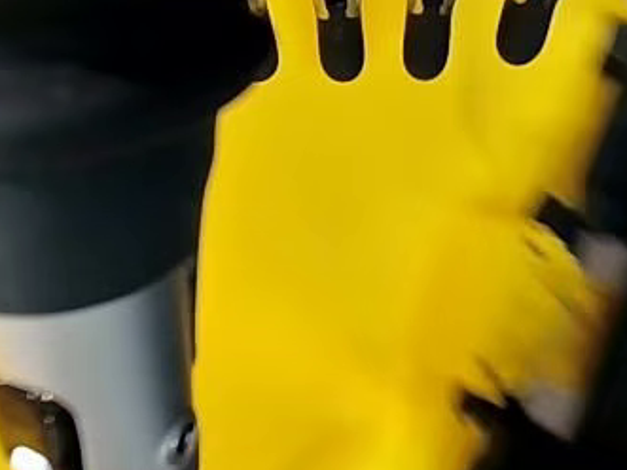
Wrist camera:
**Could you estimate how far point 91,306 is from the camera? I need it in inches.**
2.7 in

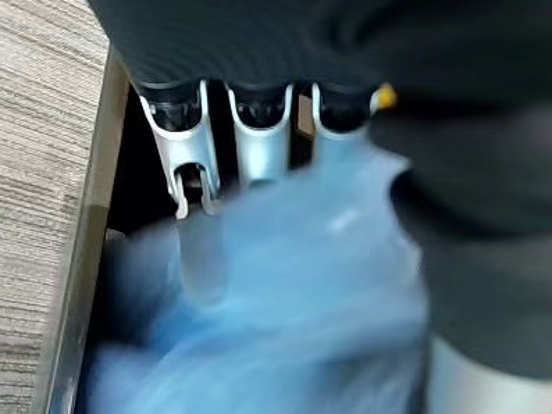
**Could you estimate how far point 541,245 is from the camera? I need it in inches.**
2.4 in

